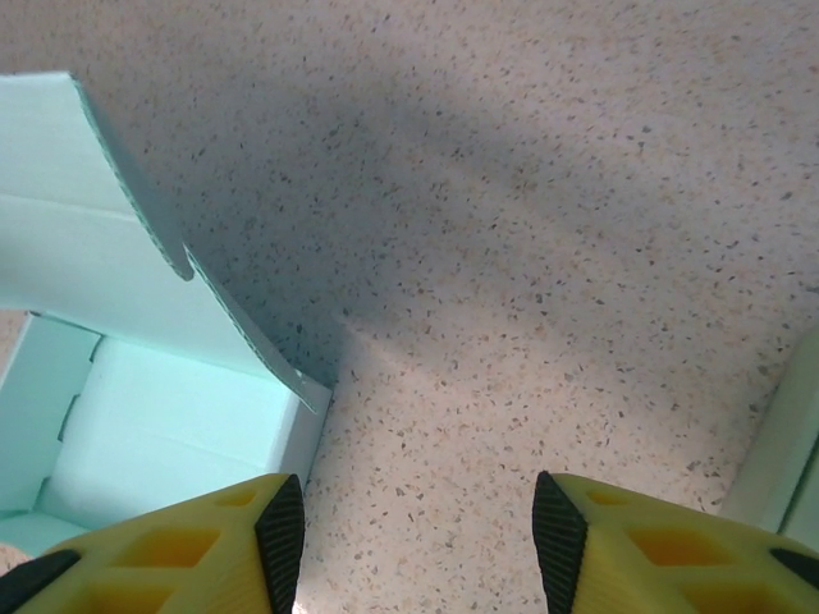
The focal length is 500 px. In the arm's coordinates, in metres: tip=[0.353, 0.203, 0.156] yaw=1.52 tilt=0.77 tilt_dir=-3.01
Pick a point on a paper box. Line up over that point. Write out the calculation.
Paper box: at (149, 399)
Going straight down, the gripper lands at: (472, 478)
Error right in the image ≈ -0.173 m
Error up in the image ≈ 0.040 m
Image right, in the arm's axes = (cos(yaw), sin(yaw)) = (cos(1.52), sin(1.52)) = (0.051, 0.999)
Image up, in the arm's axes = (-sin(yaw), cos(yaw)) = (-0.999, 0.051)
Move = error right * image right + error up * image up = -0.173 * (0.051, 0.999) + 0.040 * (-0.999, 0.051) = (-0.049, -0.171) m
Goal = tip + move = (0.353, 0.203) + (-0.049, -0.171) = (0.304, 0.032) m
Distance to move = sqrt((-0.049)^2 + (-0.171)^2) = 0.178 m
Lined up already (within 0.02 m)? 0.178 >= 0.02, so no
